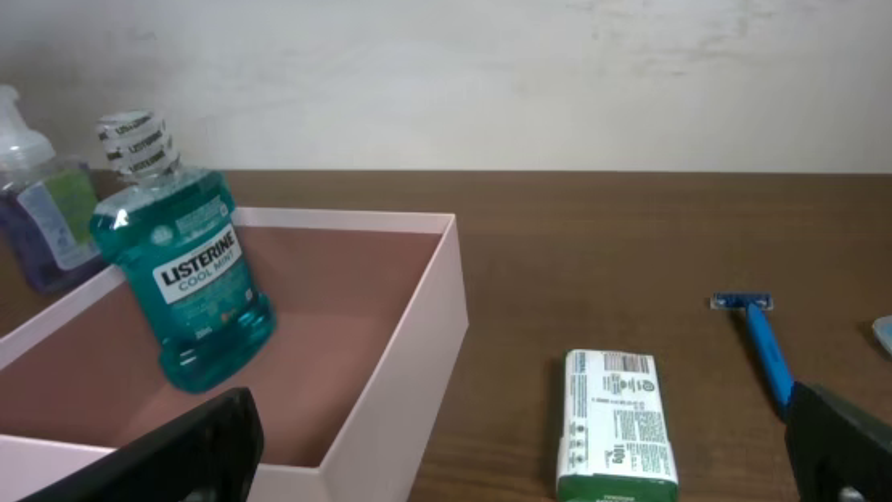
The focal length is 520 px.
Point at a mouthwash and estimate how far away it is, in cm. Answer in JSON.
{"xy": [163, 229], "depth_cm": 28.4}
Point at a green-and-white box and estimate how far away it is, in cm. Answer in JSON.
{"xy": [616, 460], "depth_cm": 24.7}
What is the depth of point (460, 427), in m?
0.304
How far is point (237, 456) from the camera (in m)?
0.088
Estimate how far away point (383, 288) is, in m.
0.380
